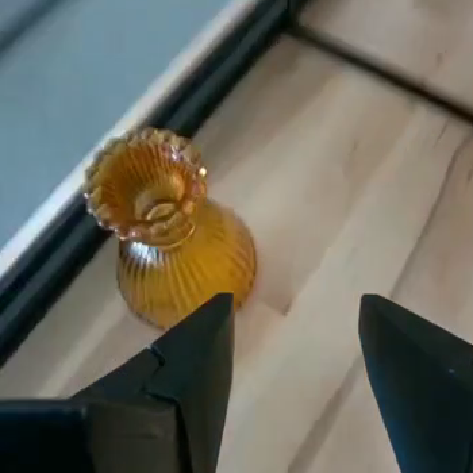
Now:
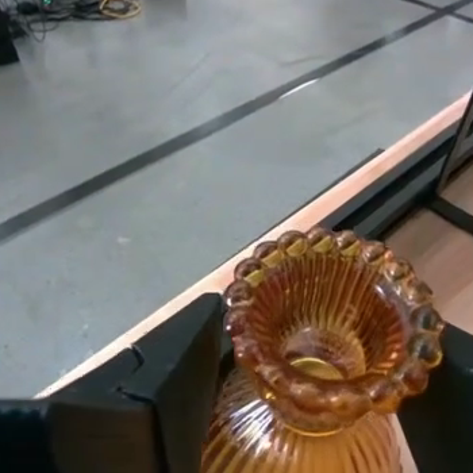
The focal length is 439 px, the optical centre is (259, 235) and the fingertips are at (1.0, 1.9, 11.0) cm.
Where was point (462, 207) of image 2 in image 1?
[316, 26]
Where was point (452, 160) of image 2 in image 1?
out of view
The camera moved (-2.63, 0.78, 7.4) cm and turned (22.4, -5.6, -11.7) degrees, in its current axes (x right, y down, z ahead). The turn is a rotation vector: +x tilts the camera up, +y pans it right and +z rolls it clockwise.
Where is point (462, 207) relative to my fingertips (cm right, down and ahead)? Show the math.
In image 1: (316, 26)
Lens distortion: small
With the camera's turn undone = (316, 26) rotated by (-22.4, 5.6, 11.7) degrees = (375, 227)
Disparity in x = 375 − 462 = -87 px
Pixels from centre = 375 − 259 = 116 px
Depth = (focal length × move right − pixels from centre × move ahead) / disparity = (439 × (-2.63) − 116 × 7.4) / (-87) = (-1154.57 − 858.4) / (-87) = -2012.97 / (-87) = 23.1 cm
Right of the camera = (x − centre x) × depth / focal length = (462 − 259) × 23.1 / 439 = 10.7 cm
Down from the camera = (y − centre y) × depth / focal length = (207 − 235) × 23.1 / 439 = -1.5 cm
Offset = (right, down, depth) − fingertips = (10.7, -1.5, 23.1) − (1.0, 1.9, 11.0) = (9.7, -3.4, 12.1) cm
Between the fingers? no
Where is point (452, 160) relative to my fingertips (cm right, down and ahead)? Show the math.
In image 1: out of view, so can't triangulate
Depth ≈ 21.4 cm
Right of the camera = (x − centre x) × depth / focal length = (452 − 259) × 21.4 / 439 = 9.4 cm
Down from the camera = (y − centre y) × depth / focal length = (160 − 235) × 21.4 / 439 = -3.7 cm
Offset = (right, down, depth) − fingertips = (9.4, -3.7, 21.4) − (1.0, 1.9, 11.0) = (8.4, -5.6, 10.4) cm
Between the fingers? no
